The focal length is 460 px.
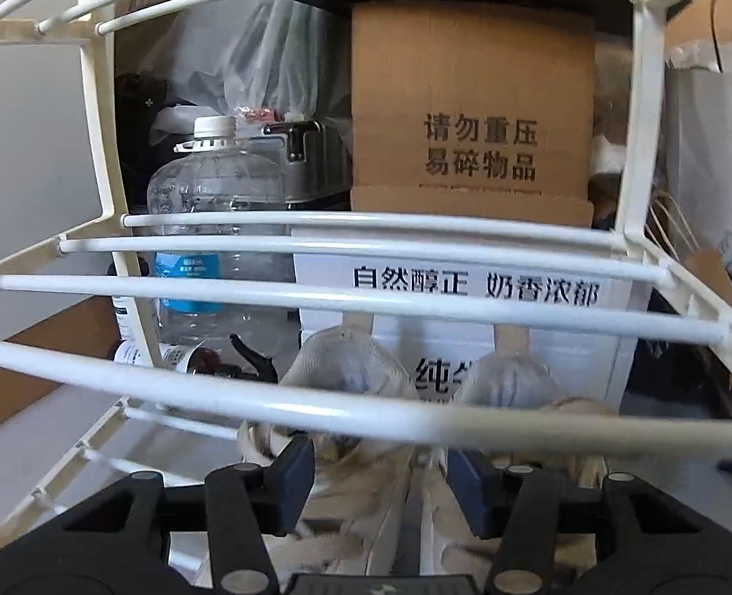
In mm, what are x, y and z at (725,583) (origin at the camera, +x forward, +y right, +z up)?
(42, 52, -40)

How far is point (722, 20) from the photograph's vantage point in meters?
0.336

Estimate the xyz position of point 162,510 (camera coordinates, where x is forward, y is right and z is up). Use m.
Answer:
(0.075, -0.039, -0.039)

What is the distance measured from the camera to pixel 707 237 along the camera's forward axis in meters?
0.437

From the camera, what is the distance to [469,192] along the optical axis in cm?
49.2

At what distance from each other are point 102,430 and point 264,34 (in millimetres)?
488

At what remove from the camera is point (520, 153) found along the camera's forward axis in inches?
18.70

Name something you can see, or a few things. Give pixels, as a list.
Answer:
- white sneakers (364,497)

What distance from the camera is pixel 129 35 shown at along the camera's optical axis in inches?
21.99

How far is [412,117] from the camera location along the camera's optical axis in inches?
18.78

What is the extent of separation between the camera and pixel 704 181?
0.418m

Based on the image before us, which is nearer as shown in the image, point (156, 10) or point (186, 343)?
point (156, 10)

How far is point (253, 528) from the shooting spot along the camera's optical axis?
0.220ft

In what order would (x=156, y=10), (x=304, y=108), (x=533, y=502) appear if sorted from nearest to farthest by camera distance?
(x=533, y=502) → (x=156, y=10) → (x=304, y=108)

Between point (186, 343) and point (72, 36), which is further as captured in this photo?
point (186, 343)

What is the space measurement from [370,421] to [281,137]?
512mm

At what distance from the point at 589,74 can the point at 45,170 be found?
610 millimetres

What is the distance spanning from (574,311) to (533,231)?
0.469 ft
